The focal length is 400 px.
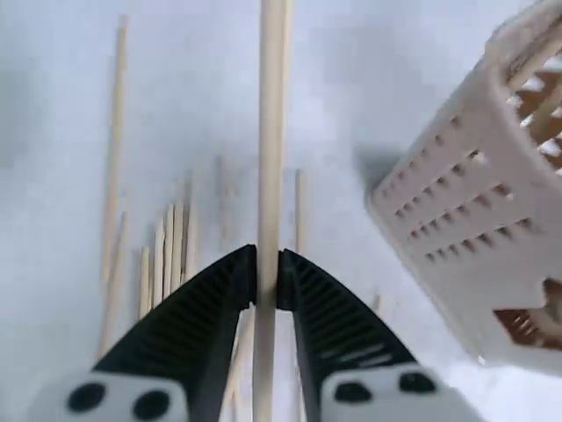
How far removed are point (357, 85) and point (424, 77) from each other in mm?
56

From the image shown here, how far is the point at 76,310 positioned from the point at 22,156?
0.123 metres

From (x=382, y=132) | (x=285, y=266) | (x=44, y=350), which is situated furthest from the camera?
(x=382, y=132)

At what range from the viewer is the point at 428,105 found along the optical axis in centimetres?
31.6

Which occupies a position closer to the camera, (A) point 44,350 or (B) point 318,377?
(B) point 318,377

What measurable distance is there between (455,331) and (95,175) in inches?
10.74

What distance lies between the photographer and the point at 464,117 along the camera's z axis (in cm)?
15.3

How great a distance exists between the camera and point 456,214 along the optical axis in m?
0.193

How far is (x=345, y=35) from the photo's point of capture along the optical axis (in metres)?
0.335

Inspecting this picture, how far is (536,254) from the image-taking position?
0.520 ft

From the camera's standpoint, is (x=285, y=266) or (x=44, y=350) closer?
(x=285, y=266)

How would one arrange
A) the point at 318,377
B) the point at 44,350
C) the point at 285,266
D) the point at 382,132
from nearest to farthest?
the point at 318,377, the point at 285,266, the point at 44,350, the point at 382,132

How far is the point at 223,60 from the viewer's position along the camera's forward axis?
32.2 centimetres

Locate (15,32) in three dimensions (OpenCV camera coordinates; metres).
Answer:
(-0.216, -0.143, 0.330)

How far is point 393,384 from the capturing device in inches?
3.01

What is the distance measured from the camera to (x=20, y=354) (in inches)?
10.08

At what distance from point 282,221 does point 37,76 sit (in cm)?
22.6

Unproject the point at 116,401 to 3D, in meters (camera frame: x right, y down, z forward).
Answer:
(-0.028, 0.035, 0.071)

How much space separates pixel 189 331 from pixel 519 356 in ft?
0.672

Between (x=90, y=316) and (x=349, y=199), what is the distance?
19.3cm

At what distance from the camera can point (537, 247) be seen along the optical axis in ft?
0.510

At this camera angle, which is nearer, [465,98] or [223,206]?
[465,98]

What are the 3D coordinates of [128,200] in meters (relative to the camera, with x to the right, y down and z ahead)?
(-0.106, -0.004, 0.287)
